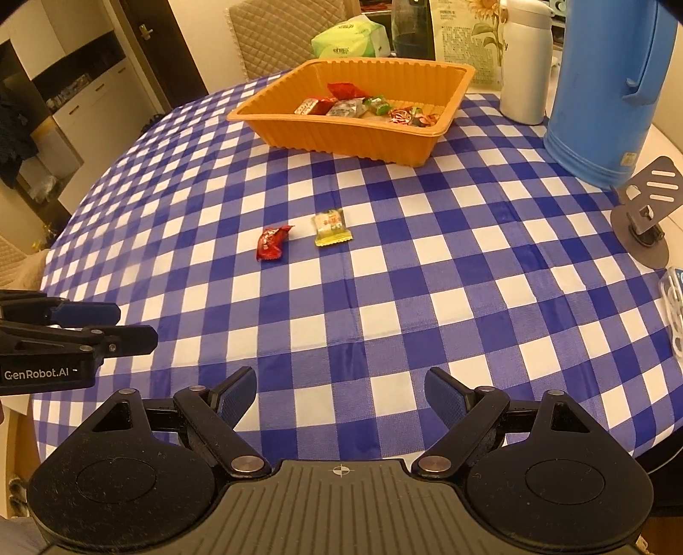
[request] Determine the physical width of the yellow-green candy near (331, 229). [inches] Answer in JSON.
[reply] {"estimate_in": 1.1}
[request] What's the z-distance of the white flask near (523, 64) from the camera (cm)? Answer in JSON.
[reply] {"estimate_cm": 26.7}
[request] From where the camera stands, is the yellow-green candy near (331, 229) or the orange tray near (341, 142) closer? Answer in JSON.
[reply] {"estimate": "yellow-green candy"}
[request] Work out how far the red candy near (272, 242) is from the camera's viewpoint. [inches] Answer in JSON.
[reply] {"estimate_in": 10.9}
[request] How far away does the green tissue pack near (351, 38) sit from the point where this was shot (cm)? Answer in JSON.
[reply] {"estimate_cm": 46.1}
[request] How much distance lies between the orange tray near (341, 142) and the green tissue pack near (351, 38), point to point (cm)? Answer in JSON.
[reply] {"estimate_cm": 34.6}
